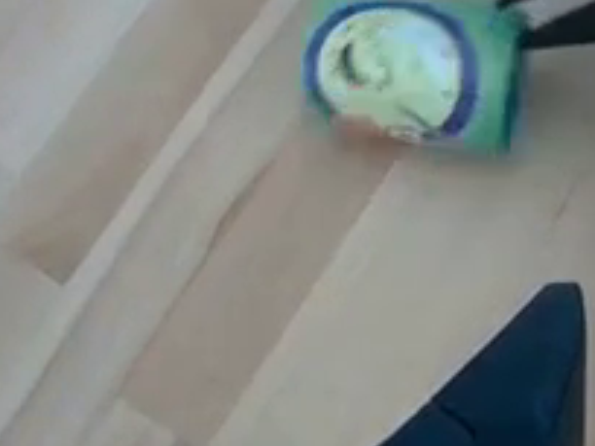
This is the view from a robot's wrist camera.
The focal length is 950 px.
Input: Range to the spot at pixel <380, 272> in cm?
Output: 42.1 cm
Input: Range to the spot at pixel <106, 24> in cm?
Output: 47.4 cm
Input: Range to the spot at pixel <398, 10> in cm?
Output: 39.0 cm
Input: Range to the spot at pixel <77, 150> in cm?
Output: 46.7 cm
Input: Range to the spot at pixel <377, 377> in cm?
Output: 41.5 cm
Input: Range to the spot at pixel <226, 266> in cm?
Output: 44.0 cm
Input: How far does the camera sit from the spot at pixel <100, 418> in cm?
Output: 44.3 cm
